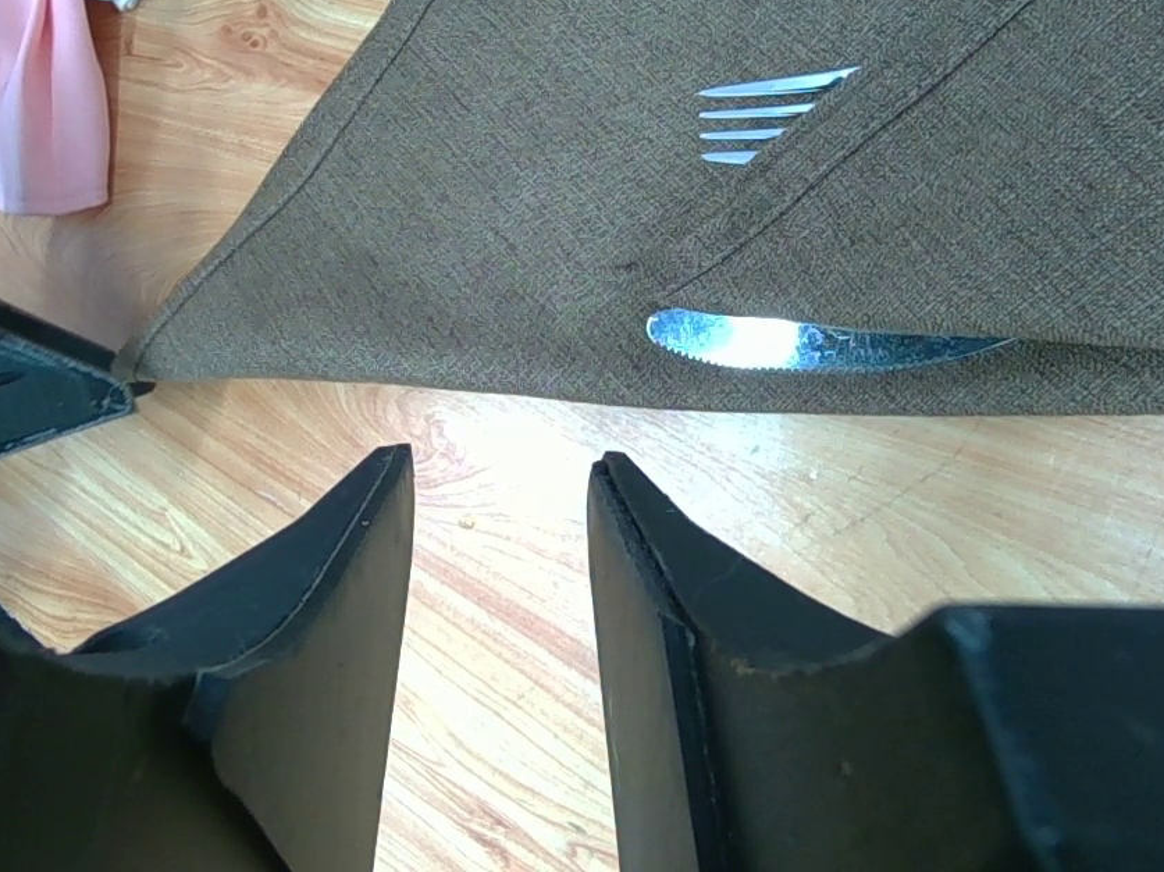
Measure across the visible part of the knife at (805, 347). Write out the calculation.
Actual size ≈ 7.2 cm
Edge pixels: (646, 332), (951, 361)
Size in pixels = sqrt((951 - 646)^2 + (361 - 332)^2) = 306 px
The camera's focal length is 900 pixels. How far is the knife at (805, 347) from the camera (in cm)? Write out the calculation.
Distance from the camera = focal length * actual size / size in pixels = 900 * 7.2 / 306 = 21.2 cm
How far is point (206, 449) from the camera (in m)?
0.334
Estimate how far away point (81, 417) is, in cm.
29.7
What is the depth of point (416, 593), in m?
0.279
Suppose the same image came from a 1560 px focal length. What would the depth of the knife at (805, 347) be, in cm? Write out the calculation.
Distance from the camera = focal length * actual size / size in pixels = 1560 * 7.2 / 306 = 36.7 cm
